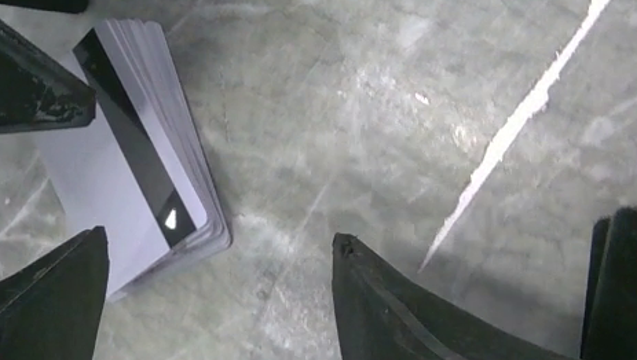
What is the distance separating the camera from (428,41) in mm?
171

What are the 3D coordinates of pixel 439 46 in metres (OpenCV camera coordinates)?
(0.033, -0.037, 0.170)

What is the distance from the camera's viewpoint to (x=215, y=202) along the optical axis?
19.6 cm

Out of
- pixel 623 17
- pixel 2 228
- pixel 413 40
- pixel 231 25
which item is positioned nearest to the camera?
pixel 623 17

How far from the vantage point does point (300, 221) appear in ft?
0.611

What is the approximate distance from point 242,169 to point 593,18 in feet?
0.350

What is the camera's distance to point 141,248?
196 mm

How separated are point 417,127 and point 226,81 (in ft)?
0.218

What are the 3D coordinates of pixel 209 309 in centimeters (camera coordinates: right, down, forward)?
(-3.7, 4.4, 19.9)

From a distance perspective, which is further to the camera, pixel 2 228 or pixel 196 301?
pixel 2 228

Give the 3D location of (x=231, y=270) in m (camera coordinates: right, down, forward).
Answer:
(-0.029, 0.030, 0.196)

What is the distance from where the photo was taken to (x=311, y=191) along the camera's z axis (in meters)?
0.185

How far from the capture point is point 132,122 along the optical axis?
198 mm

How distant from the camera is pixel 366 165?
0.584 ft

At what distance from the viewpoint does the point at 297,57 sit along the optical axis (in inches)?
7.38

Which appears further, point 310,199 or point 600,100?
point 310,199

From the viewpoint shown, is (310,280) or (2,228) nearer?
(310,280)

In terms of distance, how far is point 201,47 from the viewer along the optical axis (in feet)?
0.664

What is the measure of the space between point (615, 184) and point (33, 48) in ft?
0.505

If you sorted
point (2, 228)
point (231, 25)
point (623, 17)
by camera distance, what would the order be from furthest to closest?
point (2, 228), point (231, 25), point (623, 17)

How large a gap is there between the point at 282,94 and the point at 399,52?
0.039 meters

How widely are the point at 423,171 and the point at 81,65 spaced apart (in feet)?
0.417

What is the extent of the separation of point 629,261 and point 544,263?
2.0cm
